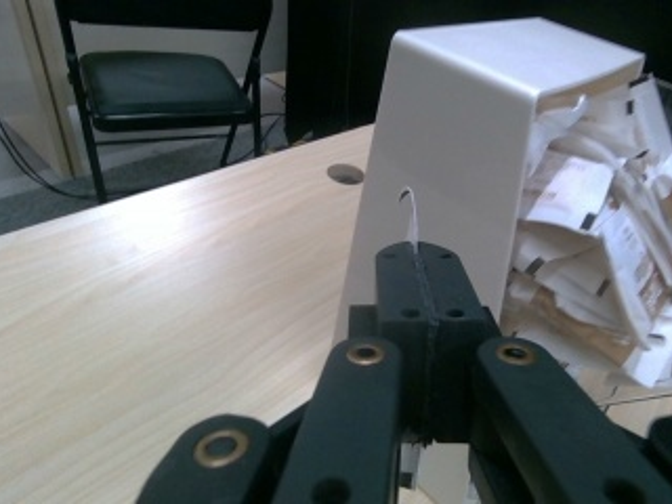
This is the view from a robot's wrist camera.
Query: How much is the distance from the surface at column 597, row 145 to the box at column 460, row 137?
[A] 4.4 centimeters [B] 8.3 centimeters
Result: [B]
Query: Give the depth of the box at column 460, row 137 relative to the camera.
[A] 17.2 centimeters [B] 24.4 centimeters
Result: [A]
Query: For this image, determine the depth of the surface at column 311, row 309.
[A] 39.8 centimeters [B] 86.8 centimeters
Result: [A]
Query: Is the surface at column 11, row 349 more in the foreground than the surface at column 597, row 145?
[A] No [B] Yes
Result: [A]
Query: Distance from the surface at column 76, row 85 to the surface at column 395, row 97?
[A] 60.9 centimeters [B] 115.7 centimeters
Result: [B]
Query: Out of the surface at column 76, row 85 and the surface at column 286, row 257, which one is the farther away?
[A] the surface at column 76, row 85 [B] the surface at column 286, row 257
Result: [A]
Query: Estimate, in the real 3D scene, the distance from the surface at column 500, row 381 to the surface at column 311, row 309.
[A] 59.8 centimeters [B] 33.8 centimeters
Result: [B]
